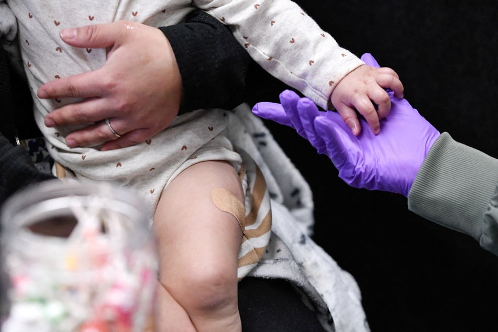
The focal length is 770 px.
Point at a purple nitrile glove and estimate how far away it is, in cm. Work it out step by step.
Pixel: (366, 147)
Edges: (254, 107), (422, 160)
Size in the image = sqrt((422 - 254)^2 + (160 - 107)^2) = 176 px
Real size: about 17.5 cm
Distance from the camera = focal length * real size / size in the image = 770 * 17.5 / 176 = 76.6 cm
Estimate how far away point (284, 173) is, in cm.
99.8
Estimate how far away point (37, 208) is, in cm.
51.4
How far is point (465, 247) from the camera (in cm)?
90.0
